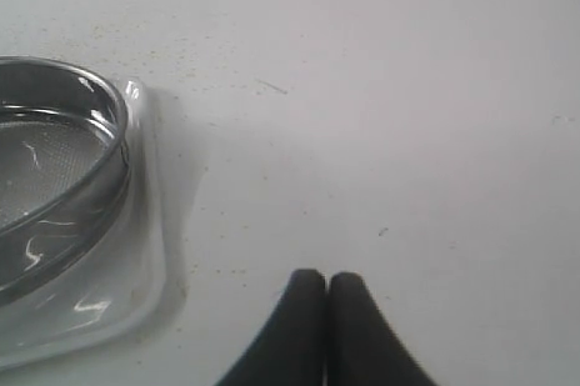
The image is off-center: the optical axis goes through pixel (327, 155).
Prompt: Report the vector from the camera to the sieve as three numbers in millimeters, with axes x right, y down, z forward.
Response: [-198, 8, 398]

